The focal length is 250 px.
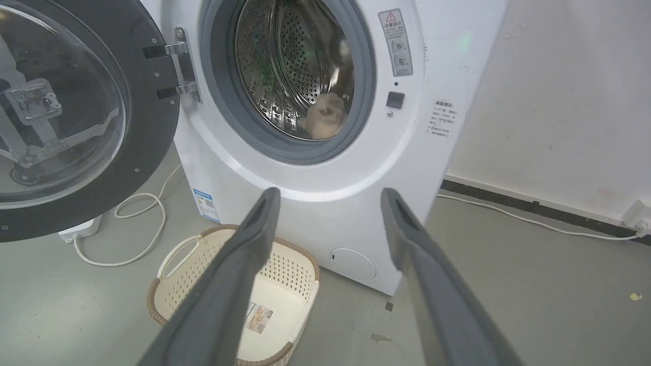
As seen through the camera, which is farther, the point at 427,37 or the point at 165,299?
the point at 165,299

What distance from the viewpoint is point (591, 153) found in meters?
0.703

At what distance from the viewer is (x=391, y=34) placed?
1.034 feet

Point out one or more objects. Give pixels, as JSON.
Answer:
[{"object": "white cable", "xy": [164, 215]}]

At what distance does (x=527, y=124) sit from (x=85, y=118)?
104.7 centimetres

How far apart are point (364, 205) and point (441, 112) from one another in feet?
0.697

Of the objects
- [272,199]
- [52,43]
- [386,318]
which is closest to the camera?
[272,199]

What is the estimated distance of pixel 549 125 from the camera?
0.715 m

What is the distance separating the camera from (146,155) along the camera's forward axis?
1.585 ft

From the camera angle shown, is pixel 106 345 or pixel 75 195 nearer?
pixel 75 195

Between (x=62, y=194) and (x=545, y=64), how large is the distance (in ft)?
3.570

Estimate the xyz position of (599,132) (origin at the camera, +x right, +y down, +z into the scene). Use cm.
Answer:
(79.2, -14.1, 66.8)

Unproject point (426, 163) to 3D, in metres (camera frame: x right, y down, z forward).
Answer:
(0.153, -0.028, 0.370)

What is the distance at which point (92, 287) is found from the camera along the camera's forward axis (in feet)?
1.984

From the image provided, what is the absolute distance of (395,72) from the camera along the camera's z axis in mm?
339

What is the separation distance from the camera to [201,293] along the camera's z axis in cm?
6.4

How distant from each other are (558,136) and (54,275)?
148.2cm

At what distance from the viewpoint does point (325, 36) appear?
0.708 m
